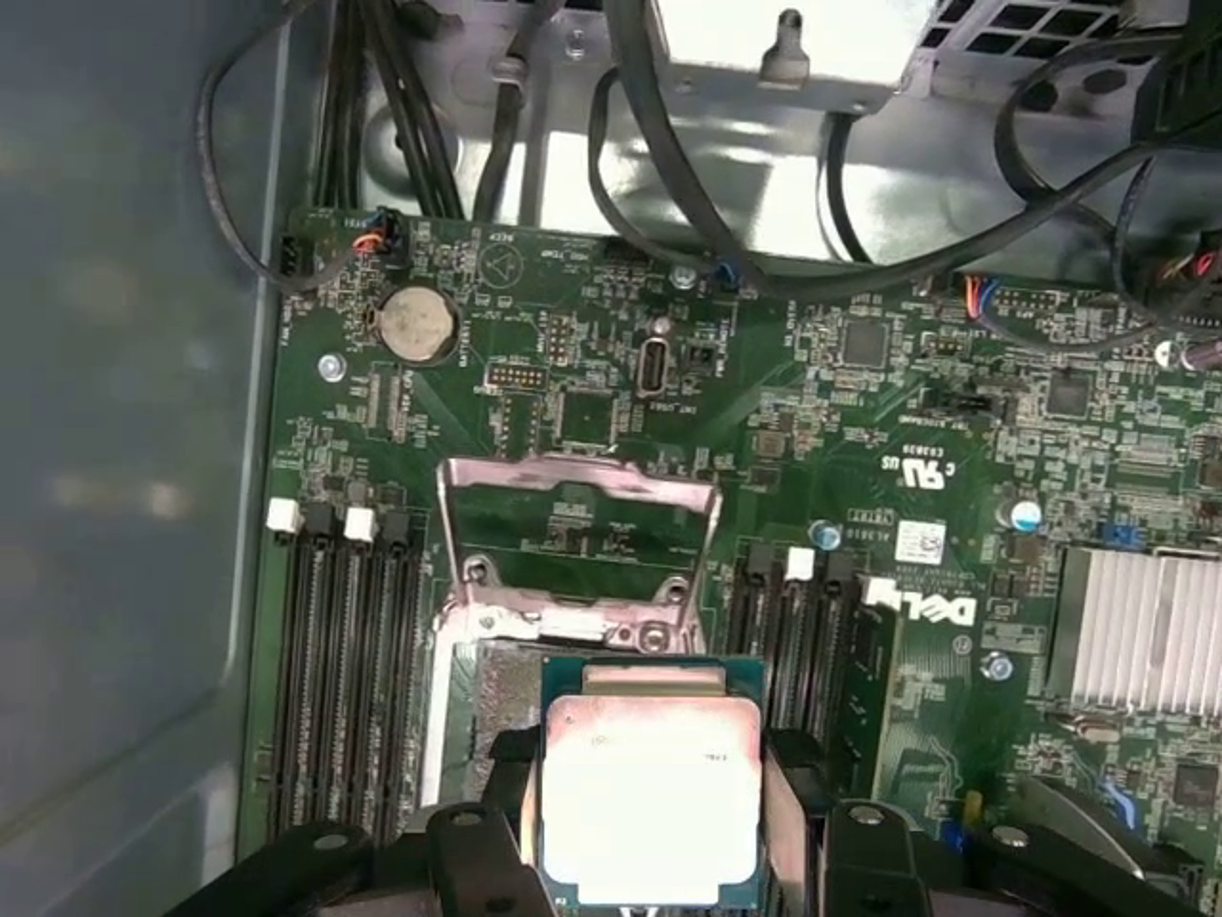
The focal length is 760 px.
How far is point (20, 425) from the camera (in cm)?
12.6
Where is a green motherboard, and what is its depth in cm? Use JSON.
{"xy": [871, 430], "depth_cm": 21.1}
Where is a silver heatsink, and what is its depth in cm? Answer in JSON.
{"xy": [1138, 616], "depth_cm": 20.1}
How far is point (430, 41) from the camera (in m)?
0.223
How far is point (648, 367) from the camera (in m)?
0.200
